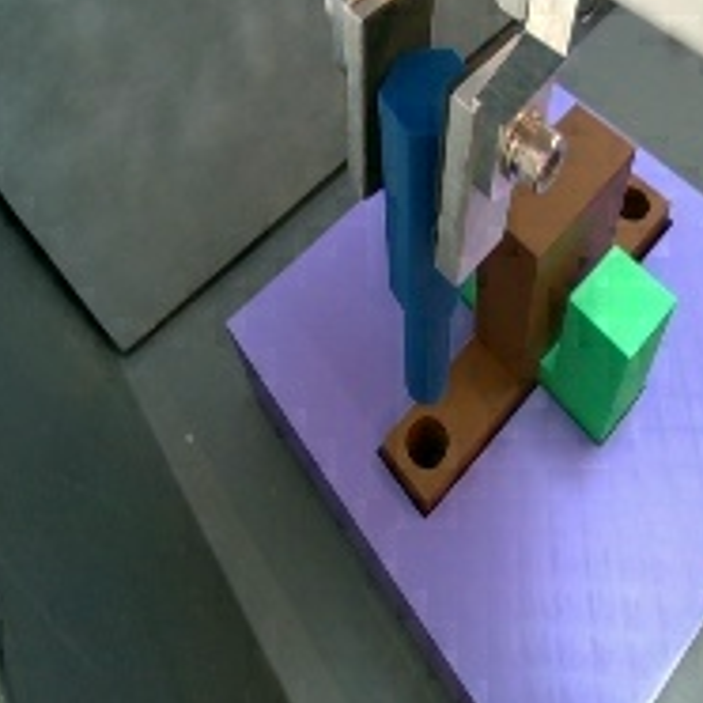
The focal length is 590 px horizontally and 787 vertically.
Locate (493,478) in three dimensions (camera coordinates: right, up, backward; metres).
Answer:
(0.063, -0.042, -0.261)

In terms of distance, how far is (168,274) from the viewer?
15.26 inches

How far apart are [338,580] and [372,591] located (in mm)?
18

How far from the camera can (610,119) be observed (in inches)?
16.39

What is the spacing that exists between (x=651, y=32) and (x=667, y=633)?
374 mm

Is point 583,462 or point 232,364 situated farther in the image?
point 232,364

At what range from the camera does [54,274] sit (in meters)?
0.378

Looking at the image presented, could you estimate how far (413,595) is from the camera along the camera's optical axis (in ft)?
0.809

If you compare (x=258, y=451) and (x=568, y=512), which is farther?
(x=258, y=451)

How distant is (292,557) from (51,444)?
0.408 ft

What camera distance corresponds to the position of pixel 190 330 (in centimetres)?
38.9

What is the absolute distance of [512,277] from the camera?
0.230 metres

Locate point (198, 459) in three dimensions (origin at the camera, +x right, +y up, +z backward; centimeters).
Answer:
(-8.8, -4.6, -34.9)

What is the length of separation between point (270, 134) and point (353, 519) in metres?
0.224

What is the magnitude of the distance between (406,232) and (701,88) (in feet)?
1.276

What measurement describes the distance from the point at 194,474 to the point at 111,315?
98 millimetres

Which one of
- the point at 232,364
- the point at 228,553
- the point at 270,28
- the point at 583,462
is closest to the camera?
the point at 583,462

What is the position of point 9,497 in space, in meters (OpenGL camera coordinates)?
(-0.118, -0.038, -0.212)

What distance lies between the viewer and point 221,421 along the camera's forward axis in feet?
1.171

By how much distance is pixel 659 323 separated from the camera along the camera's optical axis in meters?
0.221

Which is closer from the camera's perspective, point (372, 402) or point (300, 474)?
point (372, 402)

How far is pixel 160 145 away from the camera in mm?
379

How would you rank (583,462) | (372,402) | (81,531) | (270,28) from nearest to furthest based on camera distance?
(81,531)
(583,462)
(372,402)
(270,28)
